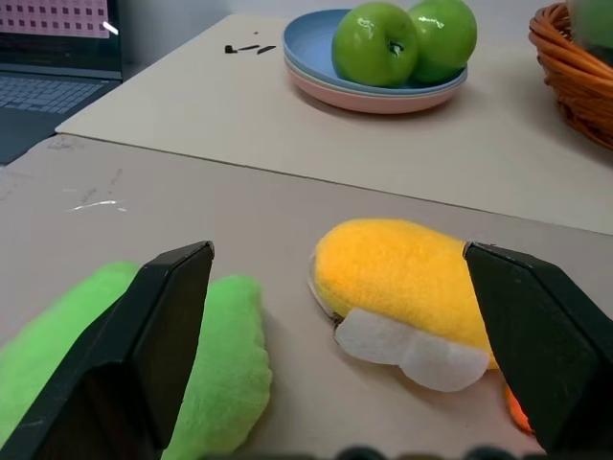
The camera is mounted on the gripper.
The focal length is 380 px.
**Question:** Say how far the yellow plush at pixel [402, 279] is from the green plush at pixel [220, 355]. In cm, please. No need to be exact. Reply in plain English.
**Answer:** Measured point to point, the yellow plush at pixel [402, 279] and the green plush at pixel [220, 355] are 8 cm apart.

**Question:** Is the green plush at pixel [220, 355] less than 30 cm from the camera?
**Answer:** yes

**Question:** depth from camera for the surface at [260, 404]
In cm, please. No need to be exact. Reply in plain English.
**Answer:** The distance from the camera to the surface at [260, 404] is 13 cm.

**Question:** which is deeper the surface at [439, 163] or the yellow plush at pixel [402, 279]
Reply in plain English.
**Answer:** Between the surface at [439, 163] and the yellow plush at pixel [402, 279], the object deeper in the scene is the surface at [439, 163].

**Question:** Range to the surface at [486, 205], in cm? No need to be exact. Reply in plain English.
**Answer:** The surface at [486, 205] sits 25 cm from the camera.

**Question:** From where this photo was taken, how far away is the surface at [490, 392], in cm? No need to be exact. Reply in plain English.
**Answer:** The range from the camera to the surface at [490, 392] is 16 cm.

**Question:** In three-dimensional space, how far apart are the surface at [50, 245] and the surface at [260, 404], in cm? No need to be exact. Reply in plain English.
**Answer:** The distance from the surface at [50, 245] to the surface at [260, 404] is 16 cm.

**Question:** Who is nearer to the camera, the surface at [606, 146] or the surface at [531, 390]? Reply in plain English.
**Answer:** Comparing the surface at [606, 146] and the surface at [531, 390], the smaller distance from the camera belongs to the surface at [531, 390].

